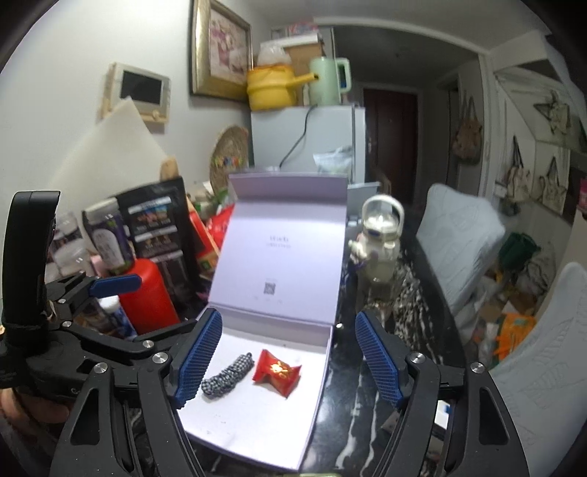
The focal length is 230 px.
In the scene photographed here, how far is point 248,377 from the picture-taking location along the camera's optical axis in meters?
0.305

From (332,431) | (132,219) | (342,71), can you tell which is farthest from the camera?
(342,71)

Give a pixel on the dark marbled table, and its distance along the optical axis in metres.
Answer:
(371, 426), 0.221 metres

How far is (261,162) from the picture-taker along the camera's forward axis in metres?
0.992

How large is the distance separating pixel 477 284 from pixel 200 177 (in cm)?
91.3

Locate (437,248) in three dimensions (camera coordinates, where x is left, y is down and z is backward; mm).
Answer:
(-461, -3, -596)

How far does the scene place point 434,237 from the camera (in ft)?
2.067

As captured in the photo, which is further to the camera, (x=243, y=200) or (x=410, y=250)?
(x=410, y=250)

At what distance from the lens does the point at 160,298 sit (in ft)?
1.068

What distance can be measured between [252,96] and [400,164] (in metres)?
3.258

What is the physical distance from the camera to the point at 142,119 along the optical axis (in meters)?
0.422

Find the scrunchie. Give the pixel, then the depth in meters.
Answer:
(228, 374), 0.282 meters

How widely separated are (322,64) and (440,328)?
3.393ft

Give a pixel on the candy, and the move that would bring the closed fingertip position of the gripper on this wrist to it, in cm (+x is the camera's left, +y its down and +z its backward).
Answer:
(277,372), offset (1.7, 13.5, -15.2)

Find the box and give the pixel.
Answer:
[323,371]

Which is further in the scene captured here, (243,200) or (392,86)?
(392,86)

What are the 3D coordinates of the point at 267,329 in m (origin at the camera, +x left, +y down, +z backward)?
(0.037, 0.135, -0.366)

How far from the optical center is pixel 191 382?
7.6 centimetres

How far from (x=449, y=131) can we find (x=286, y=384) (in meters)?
3.270

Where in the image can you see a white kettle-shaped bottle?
(380, 244)

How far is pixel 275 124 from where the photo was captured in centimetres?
88.9

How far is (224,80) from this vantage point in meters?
0.684
